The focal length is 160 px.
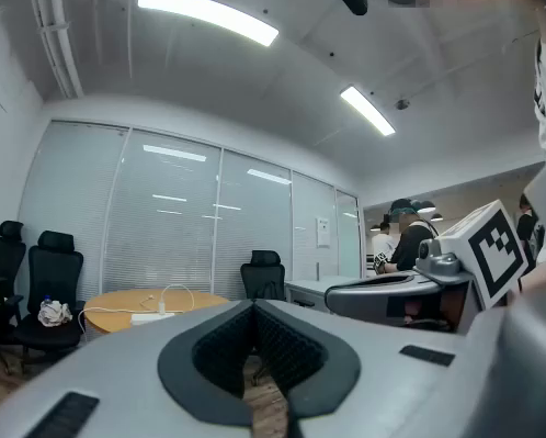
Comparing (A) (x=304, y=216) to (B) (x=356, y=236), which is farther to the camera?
(B) (x=356, y=236)

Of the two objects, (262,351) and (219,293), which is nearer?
(262,351)

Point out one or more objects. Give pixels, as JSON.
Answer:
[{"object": "person", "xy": [409, 239]}]

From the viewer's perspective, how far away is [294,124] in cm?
277.2

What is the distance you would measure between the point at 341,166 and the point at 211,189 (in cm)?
288.4

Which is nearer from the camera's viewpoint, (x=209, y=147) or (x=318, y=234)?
(x=209, y=147)

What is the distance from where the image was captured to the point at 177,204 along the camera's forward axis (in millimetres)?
1510

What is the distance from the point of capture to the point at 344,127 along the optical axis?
8.780ft

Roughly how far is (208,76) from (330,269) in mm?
3640

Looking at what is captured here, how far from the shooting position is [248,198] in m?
1.988

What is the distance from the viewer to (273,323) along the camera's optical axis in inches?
3.33

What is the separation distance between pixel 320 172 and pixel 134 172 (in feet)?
9.261

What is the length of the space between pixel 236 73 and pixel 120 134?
1.958 m

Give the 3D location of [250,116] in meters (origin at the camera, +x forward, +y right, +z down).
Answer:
(2.252, -0.309, -1.545)

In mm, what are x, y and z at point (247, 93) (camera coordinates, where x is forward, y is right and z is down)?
(2289, -368, -2035)

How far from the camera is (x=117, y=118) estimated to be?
1.207 meters

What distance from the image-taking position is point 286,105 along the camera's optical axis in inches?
104.76

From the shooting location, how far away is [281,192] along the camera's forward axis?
2.298 meters
